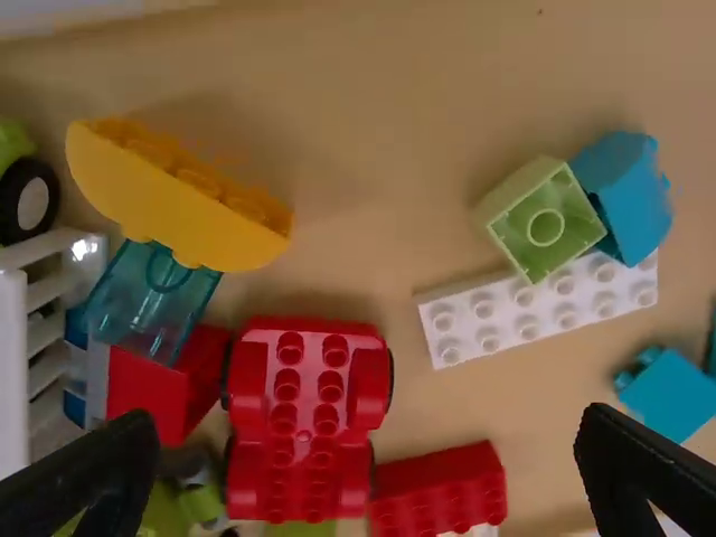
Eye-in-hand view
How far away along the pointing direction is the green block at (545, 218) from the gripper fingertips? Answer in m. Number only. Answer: 0.074
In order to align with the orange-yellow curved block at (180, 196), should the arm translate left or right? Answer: left
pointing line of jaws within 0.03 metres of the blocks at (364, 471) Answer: No.
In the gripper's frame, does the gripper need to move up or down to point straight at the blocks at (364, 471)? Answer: down
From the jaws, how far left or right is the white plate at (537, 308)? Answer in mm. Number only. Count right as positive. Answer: +68
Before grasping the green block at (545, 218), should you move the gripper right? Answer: Yes.
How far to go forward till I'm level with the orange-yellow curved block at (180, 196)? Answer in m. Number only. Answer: 0.051
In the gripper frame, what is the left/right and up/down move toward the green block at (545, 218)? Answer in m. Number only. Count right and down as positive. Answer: [+0.061, -0.023]
